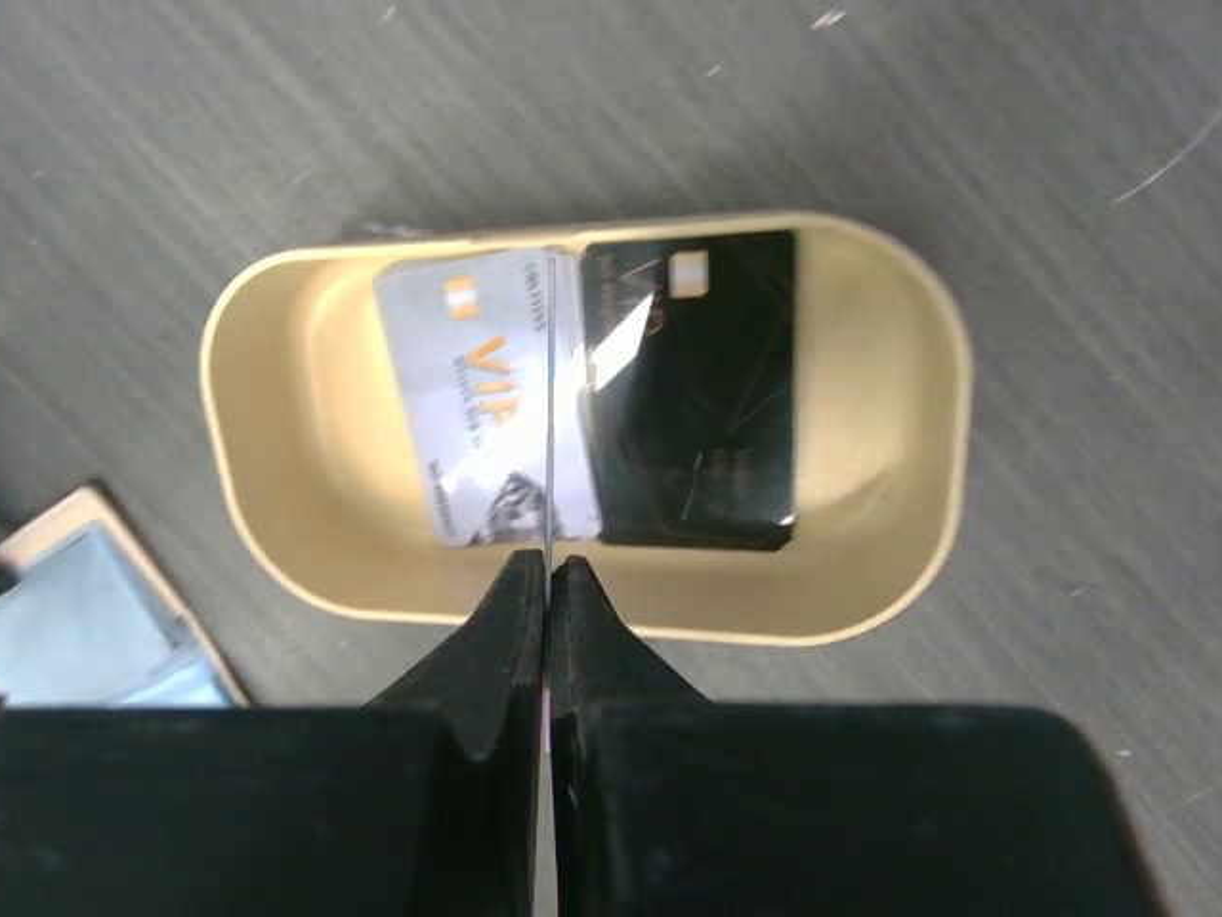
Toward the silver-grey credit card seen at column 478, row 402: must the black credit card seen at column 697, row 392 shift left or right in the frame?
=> left
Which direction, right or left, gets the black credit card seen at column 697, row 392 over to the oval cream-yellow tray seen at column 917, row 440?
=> right
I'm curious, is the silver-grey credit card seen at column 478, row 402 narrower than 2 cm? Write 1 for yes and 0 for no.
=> 0
